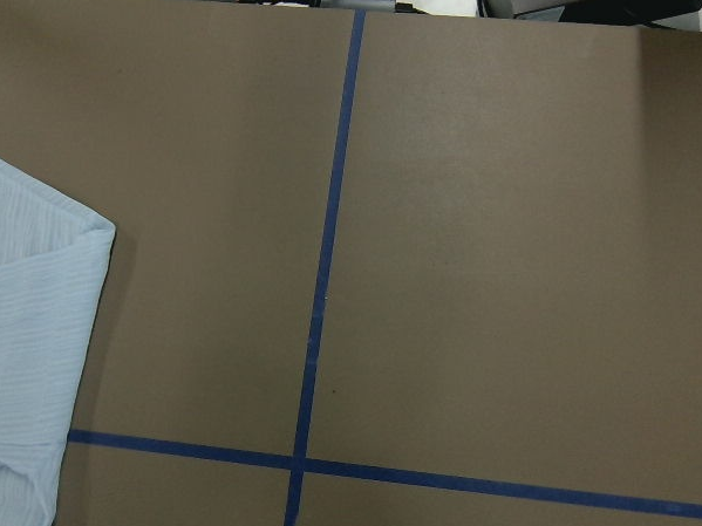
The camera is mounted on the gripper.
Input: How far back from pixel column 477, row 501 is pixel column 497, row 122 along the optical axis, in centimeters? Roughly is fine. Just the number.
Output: 6
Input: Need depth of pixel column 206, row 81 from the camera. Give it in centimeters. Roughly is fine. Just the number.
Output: 50
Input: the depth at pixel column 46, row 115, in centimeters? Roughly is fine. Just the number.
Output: 50
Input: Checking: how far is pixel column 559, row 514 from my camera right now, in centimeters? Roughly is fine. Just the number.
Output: 40
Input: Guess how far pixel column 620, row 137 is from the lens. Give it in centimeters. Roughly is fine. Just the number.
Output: 46
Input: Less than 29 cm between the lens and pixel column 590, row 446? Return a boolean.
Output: false
